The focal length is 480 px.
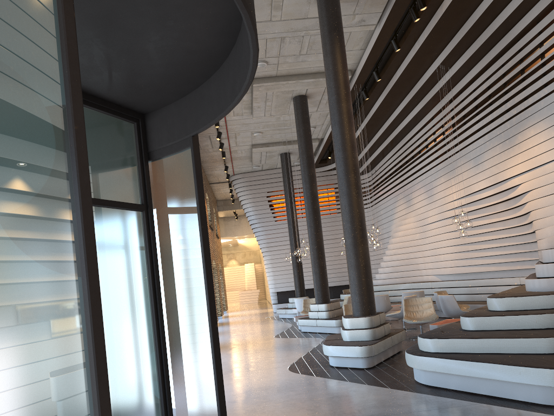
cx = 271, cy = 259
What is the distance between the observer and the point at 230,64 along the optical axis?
2712 mm

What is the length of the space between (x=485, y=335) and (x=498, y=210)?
5661 millimetres

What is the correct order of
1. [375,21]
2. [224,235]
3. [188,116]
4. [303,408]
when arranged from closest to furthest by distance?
1. [188,116]
2. [303,408]
3. [375,21]
4. [224,235]

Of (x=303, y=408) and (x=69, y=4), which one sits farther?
(x=303, y=408)

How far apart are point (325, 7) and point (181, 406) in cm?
685

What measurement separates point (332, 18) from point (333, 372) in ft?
18.2

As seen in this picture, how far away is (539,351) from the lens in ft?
16.0

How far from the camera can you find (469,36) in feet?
29.6

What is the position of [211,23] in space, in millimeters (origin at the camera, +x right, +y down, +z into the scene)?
(-300, -1175, 2377)

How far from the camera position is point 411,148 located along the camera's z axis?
567 inches

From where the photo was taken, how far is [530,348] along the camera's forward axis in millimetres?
4920

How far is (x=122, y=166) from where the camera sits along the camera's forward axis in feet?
10.8

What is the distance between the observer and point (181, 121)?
3.27m

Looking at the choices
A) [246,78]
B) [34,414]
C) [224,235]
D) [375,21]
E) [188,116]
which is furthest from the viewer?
[224,235]

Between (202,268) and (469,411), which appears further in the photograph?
(469,411)

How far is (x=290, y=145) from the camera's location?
54.4 ft

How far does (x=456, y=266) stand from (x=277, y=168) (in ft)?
31.4

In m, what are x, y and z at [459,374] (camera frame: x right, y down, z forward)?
(2.00, 1.22, 5.08)

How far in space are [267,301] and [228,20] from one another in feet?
99.4

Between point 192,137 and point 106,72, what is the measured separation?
0.67 metres

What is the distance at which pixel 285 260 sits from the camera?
18.9 m

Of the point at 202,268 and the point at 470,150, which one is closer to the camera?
the point at 202,268

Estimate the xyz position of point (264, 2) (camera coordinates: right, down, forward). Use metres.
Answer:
(-0.11, -4.26, 7.92)
